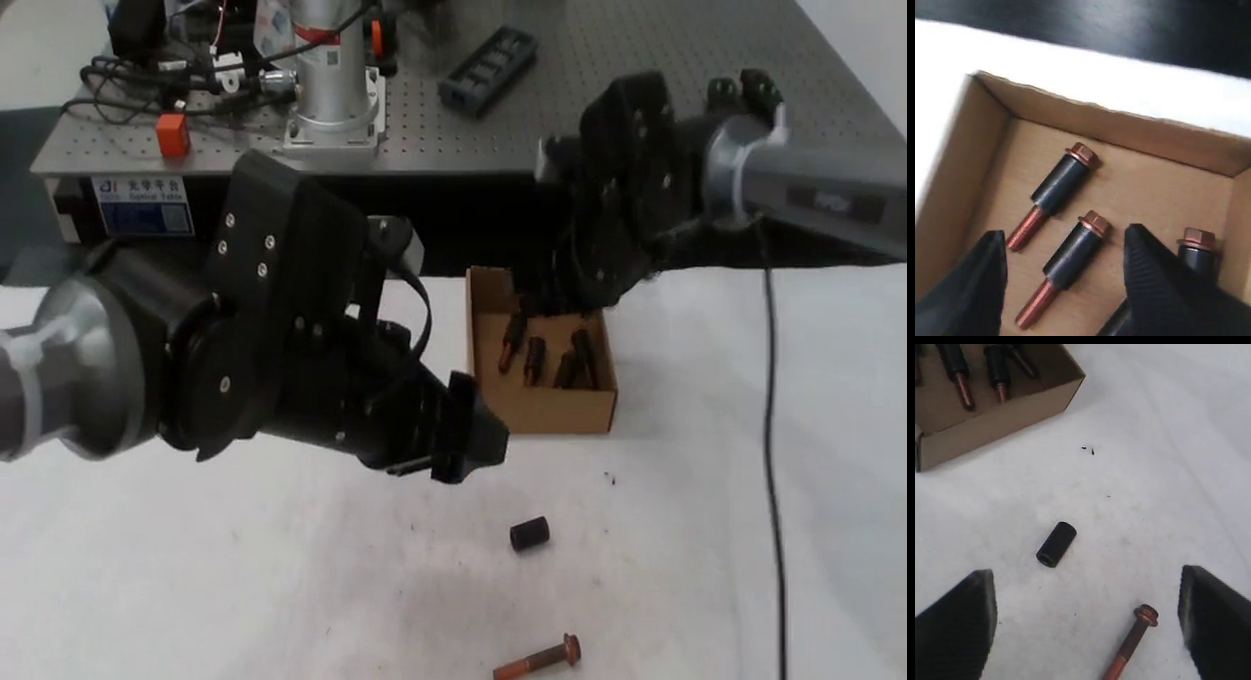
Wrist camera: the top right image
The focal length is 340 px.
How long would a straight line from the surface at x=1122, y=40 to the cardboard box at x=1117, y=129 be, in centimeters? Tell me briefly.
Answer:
It's about 7.9 cm.
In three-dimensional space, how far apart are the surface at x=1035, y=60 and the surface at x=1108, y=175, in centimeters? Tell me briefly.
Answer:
About 9.9 cm apart.
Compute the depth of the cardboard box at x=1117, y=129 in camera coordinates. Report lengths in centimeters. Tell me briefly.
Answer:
The camera is 19.9 cm from the cardboard box at x=1117, y=129.
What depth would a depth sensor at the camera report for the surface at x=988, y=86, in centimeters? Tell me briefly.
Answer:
The surface at x=988, y=86 sits about 20.1 cm away.
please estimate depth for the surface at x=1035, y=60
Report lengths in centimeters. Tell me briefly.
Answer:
Estimated at 24.3 cm.
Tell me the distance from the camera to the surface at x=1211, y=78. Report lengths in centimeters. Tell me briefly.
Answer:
Maybe 22.8 cm.
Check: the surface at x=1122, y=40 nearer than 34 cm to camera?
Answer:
yes
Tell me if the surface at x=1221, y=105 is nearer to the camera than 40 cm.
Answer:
yes
